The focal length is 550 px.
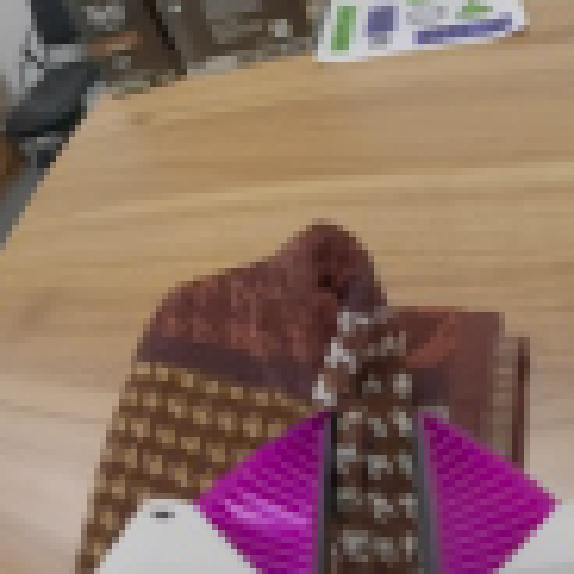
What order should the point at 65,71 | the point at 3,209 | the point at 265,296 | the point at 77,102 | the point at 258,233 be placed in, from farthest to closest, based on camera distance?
the point at 3,209
the point at 65,71
the point at 77,102
the point at 258,233
the point at 265,296

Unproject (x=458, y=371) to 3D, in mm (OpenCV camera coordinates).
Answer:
(73, 38, 228)

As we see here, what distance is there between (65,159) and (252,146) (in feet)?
0.766

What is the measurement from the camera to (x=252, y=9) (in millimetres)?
458

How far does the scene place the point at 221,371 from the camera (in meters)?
0.245

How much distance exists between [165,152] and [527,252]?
1.036 ft

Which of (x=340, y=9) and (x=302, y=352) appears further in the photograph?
(x=340, y=9)

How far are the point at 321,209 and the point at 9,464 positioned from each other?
275 millimetres

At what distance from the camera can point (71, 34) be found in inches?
66.63

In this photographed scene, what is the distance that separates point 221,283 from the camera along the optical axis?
271 mm

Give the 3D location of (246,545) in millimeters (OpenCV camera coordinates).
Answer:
(-9, 49, 95)

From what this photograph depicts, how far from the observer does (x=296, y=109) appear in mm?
433

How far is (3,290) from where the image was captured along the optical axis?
43.2 centimetres

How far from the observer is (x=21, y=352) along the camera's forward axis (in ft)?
1.230

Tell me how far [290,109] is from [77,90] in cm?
140.2

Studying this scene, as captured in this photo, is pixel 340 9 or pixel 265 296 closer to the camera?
pixel 265 296

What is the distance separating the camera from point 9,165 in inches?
86.49

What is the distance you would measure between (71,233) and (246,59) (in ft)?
0.775

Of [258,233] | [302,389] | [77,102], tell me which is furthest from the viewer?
[77,102]

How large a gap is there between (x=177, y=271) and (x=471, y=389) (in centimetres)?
21.5

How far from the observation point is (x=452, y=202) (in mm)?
317

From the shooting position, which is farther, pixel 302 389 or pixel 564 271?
pixel 564 271

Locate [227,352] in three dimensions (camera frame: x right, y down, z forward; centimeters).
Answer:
(-2.8, 3.0, 24.9)
